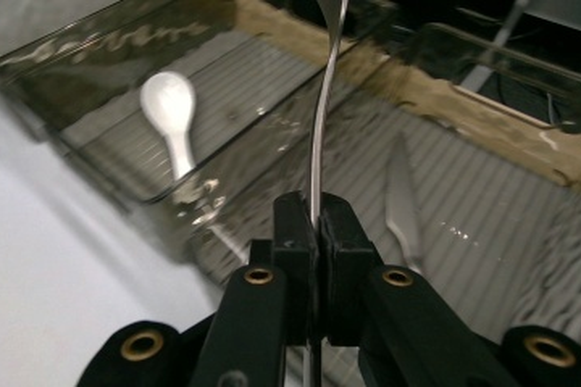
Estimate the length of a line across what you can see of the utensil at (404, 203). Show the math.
Actual span: about 2.2 cm
Opposite edges: (387, 206), (416, 202)
Span in the image = sqrt((416 - 387)^2 + (206 - 202)^2) = 29 px
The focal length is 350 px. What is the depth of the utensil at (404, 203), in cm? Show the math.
Distance from the camera = focal length * actual span / span in the image = 350 * 2.2 / 29 = 26.6 cm
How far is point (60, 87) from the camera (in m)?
0.282
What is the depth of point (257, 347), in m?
0.053
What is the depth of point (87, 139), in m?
0.300
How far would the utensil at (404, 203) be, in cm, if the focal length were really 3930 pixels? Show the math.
Distance from the camera = focal length * actual span / span in the image = 3930 * 2.2 / 29 = 298.1 cm
